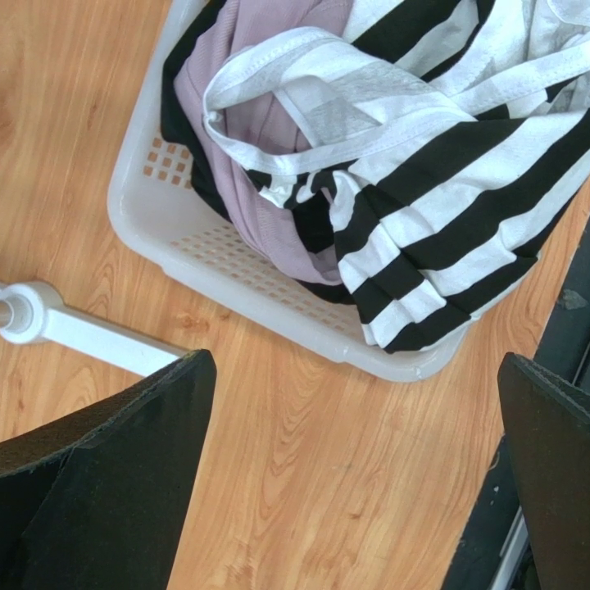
Input: The striped cloth located at (462, 111) is the destination. Which way should the lilac garment located at (262, 125) be pushed: left or right?
Output: Right
Input: If you start at the white basket located at (167, 226) and move toward the lilac garment located at (262, 125) in the picture, do you go down or up?
Output: Up
Input: Judging by the photo, is the white basket located at (167, 226) more to the left or more to the right than the lilac garment located at (262, 125)?
Output: Left
Input: In the image, is the striped cloth located at (462, 111) down or up with respect to the white basket located at (167, 226)?
Output: Up
Input: i need to know: does the striped cloth located at (462, 111) go farther from the camera or closer to the camera when it's moved to the white basket located at (167, 226)?
Output: Farther
